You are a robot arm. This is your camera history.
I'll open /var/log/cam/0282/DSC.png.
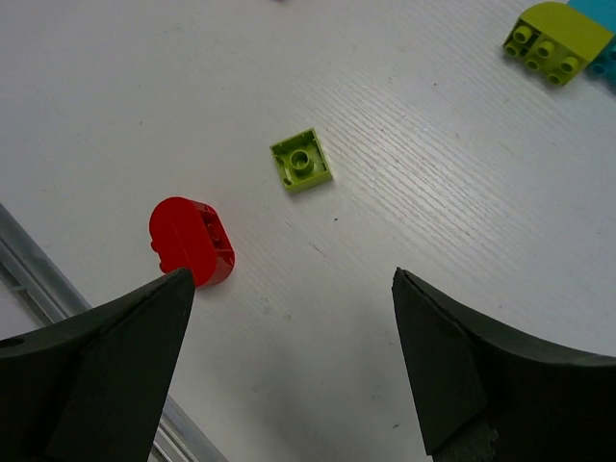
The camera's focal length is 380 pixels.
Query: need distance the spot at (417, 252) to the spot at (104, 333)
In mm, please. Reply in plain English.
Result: The distance is about 202 mm.
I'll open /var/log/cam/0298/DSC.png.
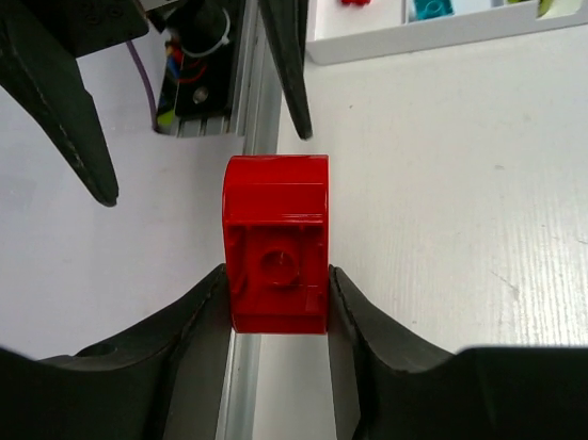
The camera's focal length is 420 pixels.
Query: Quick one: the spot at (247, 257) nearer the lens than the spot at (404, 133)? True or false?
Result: true
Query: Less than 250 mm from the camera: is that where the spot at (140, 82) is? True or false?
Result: false
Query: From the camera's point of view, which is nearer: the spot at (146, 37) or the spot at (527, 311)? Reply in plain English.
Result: That's the spot at (527, 311).
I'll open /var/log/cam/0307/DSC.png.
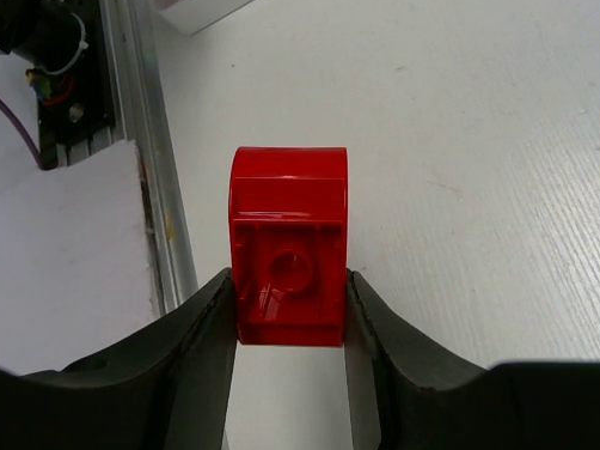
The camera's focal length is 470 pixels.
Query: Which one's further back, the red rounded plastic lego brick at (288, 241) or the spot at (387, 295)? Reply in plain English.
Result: The spot at (387, 295) is deeper.
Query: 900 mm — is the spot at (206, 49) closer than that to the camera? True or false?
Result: true
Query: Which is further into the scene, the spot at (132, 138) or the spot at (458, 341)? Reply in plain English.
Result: Probably the spot at (132, 138).
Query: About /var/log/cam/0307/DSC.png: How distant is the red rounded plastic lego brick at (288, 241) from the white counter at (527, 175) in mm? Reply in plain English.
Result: 212 mm or so.
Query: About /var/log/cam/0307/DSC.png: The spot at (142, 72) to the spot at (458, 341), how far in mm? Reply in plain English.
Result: Roughly 370 mm in a straight line.
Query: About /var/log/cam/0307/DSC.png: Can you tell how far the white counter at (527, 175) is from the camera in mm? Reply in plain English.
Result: 284 mm.
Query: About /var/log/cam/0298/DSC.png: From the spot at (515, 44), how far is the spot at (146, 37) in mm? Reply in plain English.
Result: I'd say 435 mm.
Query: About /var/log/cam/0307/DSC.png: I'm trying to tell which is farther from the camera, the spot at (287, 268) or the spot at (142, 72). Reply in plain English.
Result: The spot at (142, 72) is deeper.
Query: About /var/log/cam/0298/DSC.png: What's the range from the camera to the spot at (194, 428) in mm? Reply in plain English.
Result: 90 mm or so.
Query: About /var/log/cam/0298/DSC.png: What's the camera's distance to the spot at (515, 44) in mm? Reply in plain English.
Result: The camera is 365 mm from the spot at (515, 44).
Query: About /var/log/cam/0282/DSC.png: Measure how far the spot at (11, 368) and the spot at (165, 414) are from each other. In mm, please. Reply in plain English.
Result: That's roughly 253 mm.
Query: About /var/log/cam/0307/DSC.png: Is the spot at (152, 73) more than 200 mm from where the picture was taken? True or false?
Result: true
